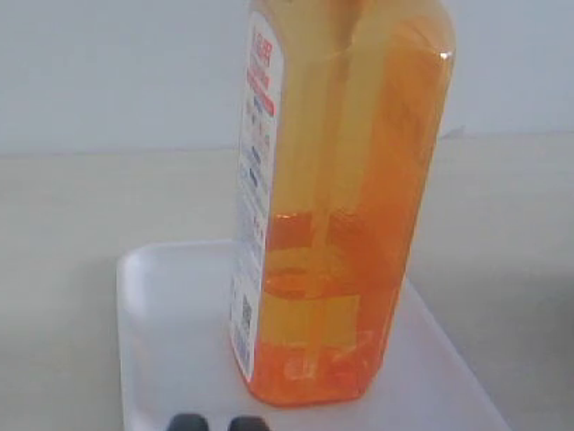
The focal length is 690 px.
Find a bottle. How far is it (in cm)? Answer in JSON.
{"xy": [348, 76], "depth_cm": 27.6}
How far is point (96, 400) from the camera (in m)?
0.39
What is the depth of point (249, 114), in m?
0.32
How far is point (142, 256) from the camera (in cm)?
50.1
